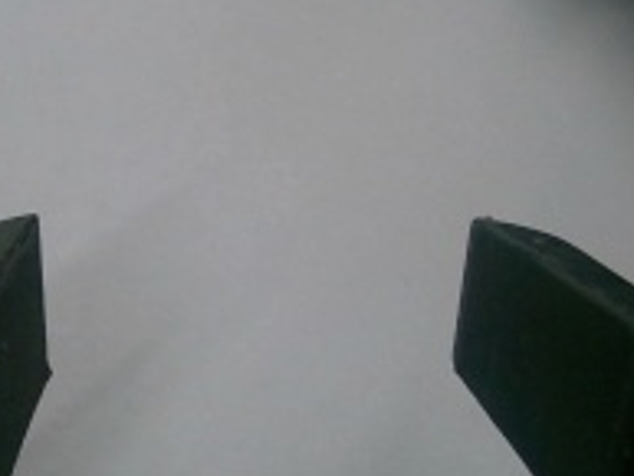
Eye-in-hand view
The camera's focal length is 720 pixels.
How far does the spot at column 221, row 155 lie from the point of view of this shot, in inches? ~8.0 inches.
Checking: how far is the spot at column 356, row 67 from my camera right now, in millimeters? ~254 millimeters.
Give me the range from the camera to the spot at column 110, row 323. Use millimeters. ~160 millimeters.
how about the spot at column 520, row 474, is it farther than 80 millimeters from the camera Yes.
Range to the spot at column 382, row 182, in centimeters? ~23.1 centimeters.
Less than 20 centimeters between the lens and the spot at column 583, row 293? Yes.
